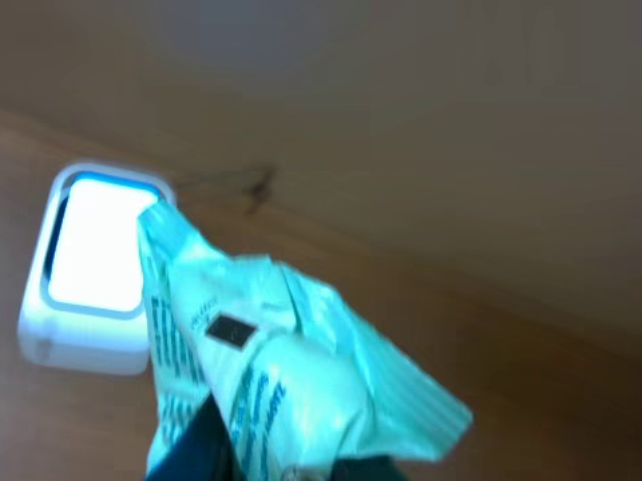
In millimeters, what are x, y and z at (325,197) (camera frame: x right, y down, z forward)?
(3, -43, 428)

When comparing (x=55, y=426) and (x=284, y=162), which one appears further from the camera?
(x=284, y=162)

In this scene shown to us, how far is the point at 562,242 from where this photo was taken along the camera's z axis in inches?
17.02

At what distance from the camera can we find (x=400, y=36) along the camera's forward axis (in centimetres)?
29.0

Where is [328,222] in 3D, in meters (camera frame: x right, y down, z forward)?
(0.006, -0.019, 0.459)

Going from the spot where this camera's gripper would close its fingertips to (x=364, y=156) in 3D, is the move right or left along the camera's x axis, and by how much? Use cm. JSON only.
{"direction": "right", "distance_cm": 4.6}

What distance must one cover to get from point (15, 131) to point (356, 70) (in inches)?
13.15

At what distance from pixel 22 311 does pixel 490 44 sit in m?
0.390

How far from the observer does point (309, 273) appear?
446 millimetres

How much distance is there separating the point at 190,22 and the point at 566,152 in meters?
0.297

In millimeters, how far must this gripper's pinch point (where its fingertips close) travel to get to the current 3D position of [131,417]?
277

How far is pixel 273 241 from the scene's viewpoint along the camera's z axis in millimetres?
448

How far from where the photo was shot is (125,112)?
0.376 m

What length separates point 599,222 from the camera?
40.4 centimetres

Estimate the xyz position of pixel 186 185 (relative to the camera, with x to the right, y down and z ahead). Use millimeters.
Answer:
(-140, -58, 439)

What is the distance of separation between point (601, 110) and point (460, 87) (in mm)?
96

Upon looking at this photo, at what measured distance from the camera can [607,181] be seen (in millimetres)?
365

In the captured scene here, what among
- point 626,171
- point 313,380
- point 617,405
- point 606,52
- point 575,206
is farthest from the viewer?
point 617,405

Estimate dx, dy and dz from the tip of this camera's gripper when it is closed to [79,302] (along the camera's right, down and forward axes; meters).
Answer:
(-0.155, 0.008, 0.186)

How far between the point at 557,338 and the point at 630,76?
0.340 metres

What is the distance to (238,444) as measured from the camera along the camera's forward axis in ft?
0.236

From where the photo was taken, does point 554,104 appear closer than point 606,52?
No

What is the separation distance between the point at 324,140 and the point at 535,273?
10.76 inches

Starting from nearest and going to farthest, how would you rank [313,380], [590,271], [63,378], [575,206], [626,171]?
[313,380] < [63,378] < [626,171] < [575,206] < [590,271]

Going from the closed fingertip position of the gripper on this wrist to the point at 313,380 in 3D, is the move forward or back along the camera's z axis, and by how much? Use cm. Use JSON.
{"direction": "back", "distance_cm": 2.1}

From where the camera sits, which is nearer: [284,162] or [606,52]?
[606,52]

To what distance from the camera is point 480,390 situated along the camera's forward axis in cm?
45.6
